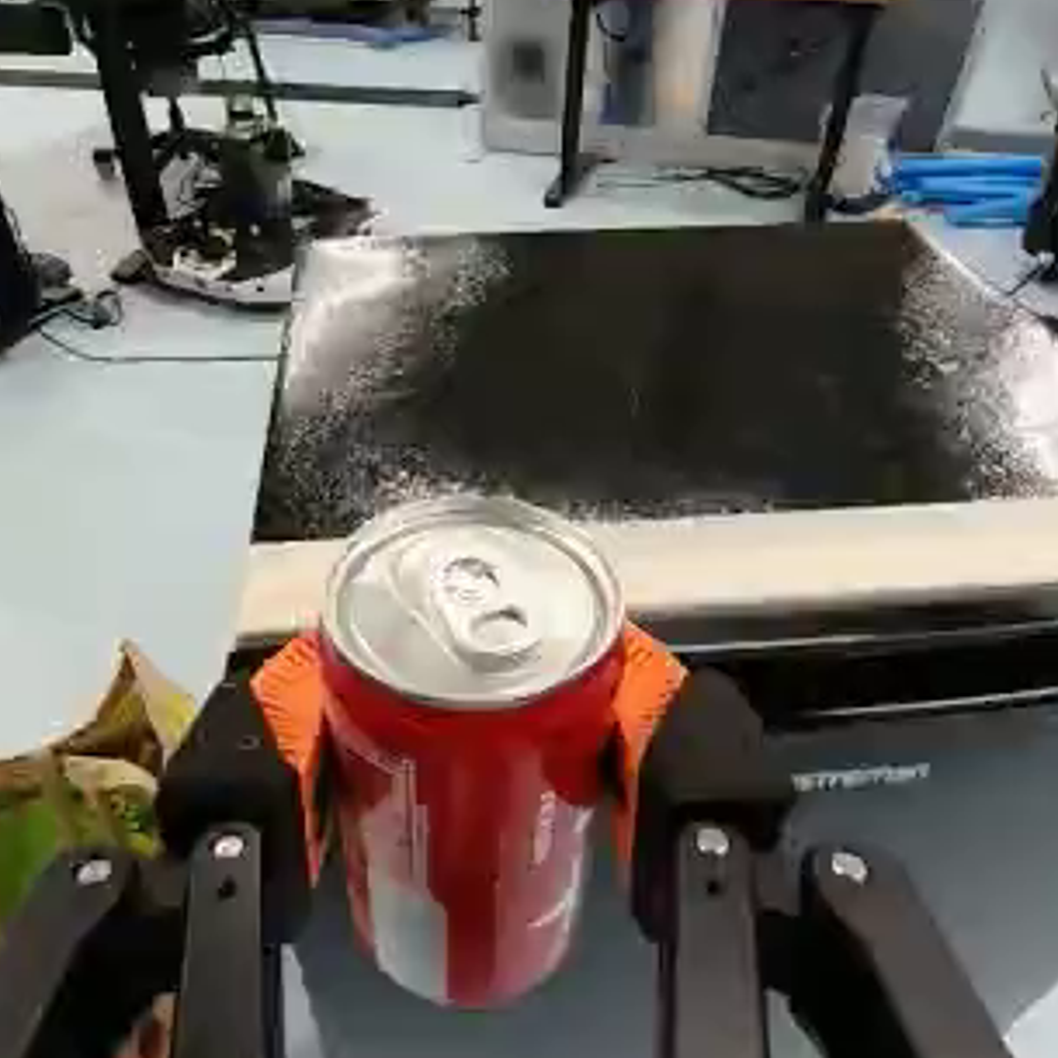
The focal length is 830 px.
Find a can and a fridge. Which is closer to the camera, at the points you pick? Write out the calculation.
Can: at (466, 837), depth ≈ 15.1 cm
Fridge: at (622, 383), depth ≈ 44.7 cm
Compare the depths: 15.1 < 44.7
Answer: can
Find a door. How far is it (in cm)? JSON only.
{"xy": [986, 837], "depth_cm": 37.5}
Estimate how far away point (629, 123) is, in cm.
308.7
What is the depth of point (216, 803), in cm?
13.4
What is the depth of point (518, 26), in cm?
306.6
